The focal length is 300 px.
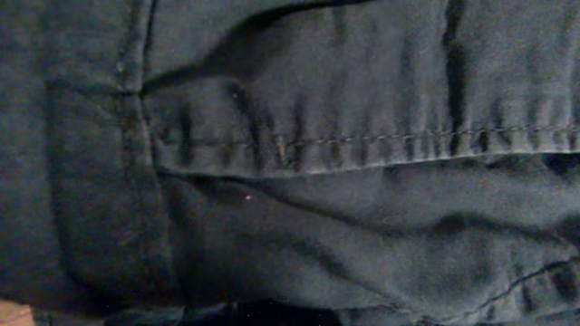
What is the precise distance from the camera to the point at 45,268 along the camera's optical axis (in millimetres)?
76

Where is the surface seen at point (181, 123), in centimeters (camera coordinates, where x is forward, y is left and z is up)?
(8.4, 3.1, 1.2)

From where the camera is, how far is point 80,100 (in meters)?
0.081

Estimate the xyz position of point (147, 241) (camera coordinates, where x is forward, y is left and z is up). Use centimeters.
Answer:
(8.0, 3.9, -2.1)

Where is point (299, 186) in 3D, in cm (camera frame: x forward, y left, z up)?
(8.9, -0.2, -0.7)

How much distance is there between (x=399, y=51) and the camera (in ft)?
0.333

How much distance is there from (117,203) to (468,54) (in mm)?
127

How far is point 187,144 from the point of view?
84 millimetres

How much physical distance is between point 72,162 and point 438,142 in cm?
11.2

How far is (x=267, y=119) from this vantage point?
0.089 m

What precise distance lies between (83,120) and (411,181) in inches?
3.99

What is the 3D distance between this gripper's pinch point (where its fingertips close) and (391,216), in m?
0.038

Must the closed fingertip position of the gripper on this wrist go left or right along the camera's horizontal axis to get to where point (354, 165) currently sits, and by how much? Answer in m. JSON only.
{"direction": "right", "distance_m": 0.020}

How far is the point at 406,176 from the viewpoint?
0.099 metres

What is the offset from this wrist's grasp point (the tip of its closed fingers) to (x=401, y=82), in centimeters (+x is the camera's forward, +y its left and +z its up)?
(0.5, -3.9, 6.1)

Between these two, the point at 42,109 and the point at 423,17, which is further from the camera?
the point at 423,17

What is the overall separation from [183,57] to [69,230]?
0.189 feet

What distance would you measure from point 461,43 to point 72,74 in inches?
5.05

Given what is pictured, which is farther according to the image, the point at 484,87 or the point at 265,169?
the point at 484,87

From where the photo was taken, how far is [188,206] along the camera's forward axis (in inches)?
3.34

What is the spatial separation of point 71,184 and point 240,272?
0.052 meters

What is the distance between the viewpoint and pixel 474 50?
108 mm

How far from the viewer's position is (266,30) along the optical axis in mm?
93
